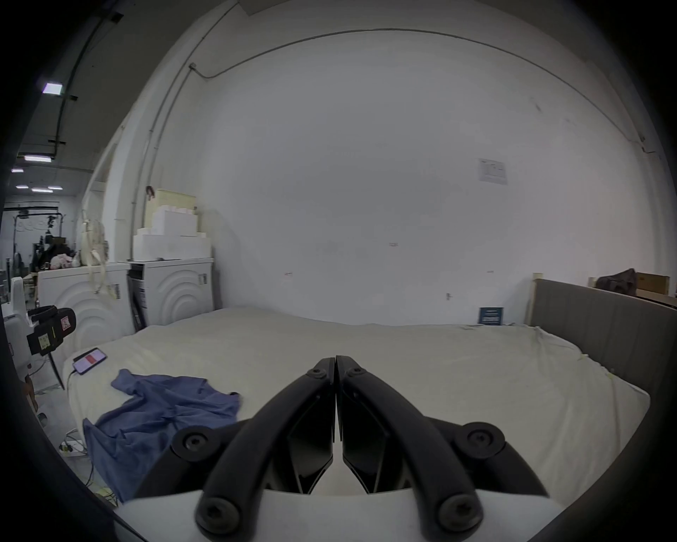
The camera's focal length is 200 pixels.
point 329,203 range from camera	1167 millimetres.
point 210,382 range from camera	456 millimetres.
point 445,388 range from camera	475 millimetres.
point 412,182 range from camera	1048 millimetres.
point 182,152 range from camera	1486 millimetres.
point 280,358 range from camera	671 millimetres.
point 334,140 camera range	1126 millimetres.
